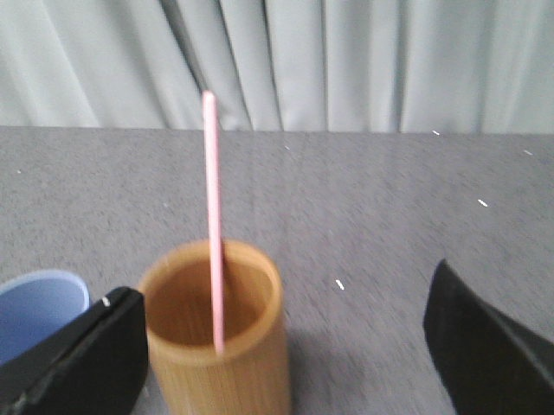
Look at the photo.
- Would a block dropped immediately to the image-right of the bamboo cylinder seen at column 243, row 380 crowd the space between the bamboo cylinder seen at column 243, row 380 and the blue cup?
- No
- Seen from the camera, does reaching the blue cup from its left put the hand between the bamboo cylinder seen at column 243, row 380 and the blue cup?
- No
- Cropping in from just one edge, from which edge, bottom or top, would the bamboo cylinder seen at column 243, row 380 survive longer than the blue cup?
- Top
